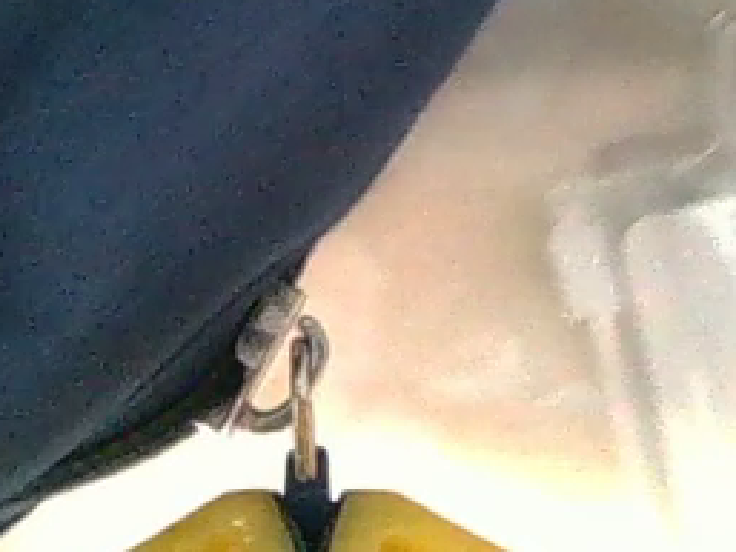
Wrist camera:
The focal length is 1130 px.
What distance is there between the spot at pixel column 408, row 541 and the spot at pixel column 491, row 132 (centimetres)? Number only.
6.9
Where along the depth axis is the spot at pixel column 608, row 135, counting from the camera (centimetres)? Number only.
13.8
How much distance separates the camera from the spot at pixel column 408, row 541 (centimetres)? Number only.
8.5
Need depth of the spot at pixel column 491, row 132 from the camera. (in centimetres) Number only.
14.2
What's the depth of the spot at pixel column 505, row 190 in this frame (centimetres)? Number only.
14.2
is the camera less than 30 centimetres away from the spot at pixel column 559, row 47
yes
